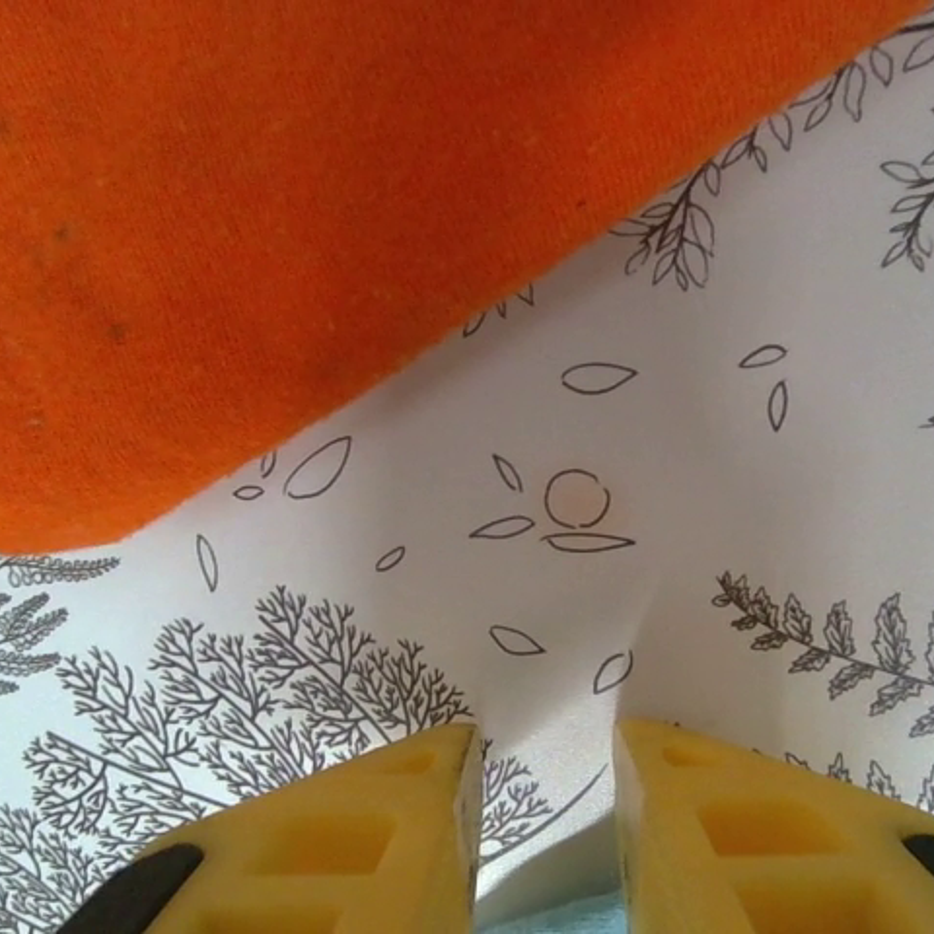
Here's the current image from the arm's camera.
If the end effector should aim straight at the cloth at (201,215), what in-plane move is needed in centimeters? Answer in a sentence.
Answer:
Translate 3.2 centimeters left and 6.3 centimeters up.
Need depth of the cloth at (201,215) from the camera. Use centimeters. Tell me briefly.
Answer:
Maybe 6.9 centimeters.
